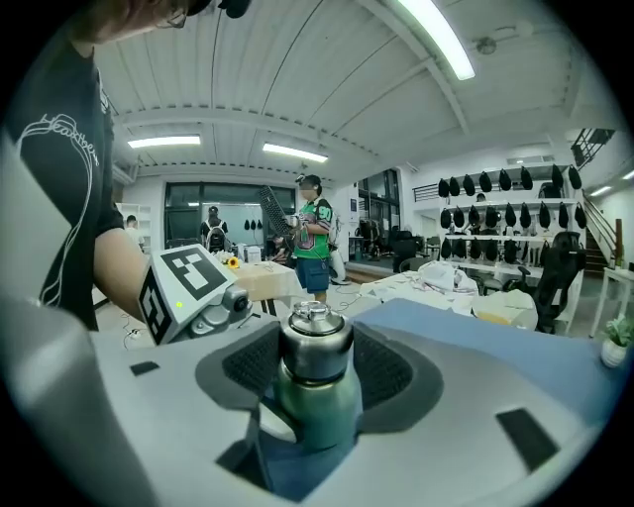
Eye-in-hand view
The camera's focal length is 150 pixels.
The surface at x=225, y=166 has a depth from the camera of 297 centimeters.
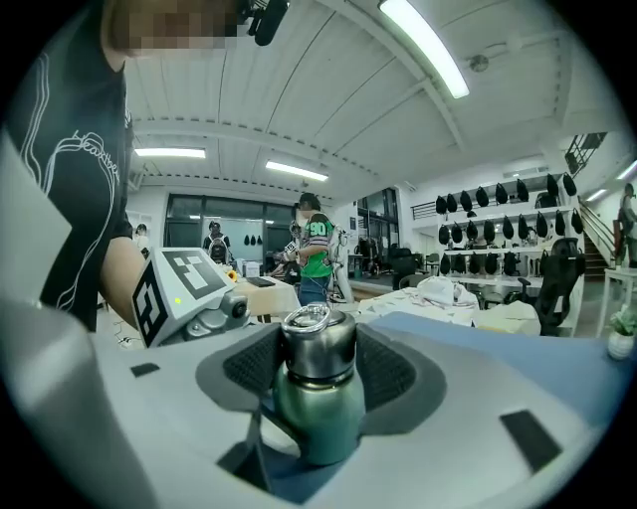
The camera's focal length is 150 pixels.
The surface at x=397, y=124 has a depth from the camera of 161 centimeters.
